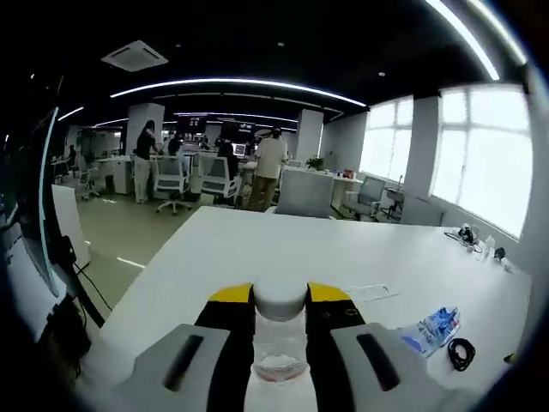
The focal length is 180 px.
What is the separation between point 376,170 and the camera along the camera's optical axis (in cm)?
373.2

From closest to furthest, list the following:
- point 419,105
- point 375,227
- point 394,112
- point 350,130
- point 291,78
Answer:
point 375,227
point 419,105
point 394,112
point 291,78
point 350,130

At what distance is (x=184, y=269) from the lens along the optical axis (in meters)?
0.43

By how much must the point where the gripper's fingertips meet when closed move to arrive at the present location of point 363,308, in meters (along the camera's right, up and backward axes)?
(0.214, -0.215, -0.245)

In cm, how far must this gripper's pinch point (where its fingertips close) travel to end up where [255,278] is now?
37.1

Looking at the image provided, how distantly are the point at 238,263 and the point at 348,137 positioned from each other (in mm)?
5569

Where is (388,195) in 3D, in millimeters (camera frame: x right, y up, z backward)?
(1860, 155, -2729)

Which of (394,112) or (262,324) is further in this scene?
(394,112)

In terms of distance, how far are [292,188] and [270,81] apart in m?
3.03

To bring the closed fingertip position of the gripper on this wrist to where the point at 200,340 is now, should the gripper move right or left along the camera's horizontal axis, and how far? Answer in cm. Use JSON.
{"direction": "left", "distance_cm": 2.8}

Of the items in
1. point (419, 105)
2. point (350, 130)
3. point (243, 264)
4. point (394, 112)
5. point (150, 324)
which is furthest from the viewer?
point (350, 130)

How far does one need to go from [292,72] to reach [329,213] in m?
3.19

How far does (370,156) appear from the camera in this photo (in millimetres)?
3977

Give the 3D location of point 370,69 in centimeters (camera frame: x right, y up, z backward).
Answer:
(166.1, 249.8, -233.8)

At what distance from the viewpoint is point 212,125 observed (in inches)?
181.36

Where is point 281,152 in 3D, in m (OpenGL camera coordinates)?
(0.022, 0.766, -2.601)

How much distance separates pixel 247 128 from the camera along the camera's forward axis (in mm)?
3108

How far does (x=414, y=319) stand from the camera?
0.30m

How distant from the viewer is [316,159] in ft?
11.82

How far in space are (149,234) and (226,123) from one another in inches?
91.11

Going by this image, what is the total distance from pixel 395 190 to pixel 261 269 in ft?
10.12

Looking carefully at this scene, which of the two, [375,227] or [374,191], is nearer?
[375,227]

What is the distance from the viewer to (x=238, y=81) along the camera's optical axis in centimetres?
324.3

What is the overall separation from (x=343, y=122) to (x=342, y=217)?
3.85 metres

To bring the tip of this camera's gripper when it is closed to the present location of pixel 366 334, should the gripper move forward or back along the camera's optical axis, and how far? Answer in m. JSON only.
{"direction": "back", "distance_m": 0.072}

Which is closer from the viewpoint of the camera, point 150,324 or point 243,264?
point 150,324

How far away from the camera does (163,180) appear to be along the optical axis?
7.581 ft
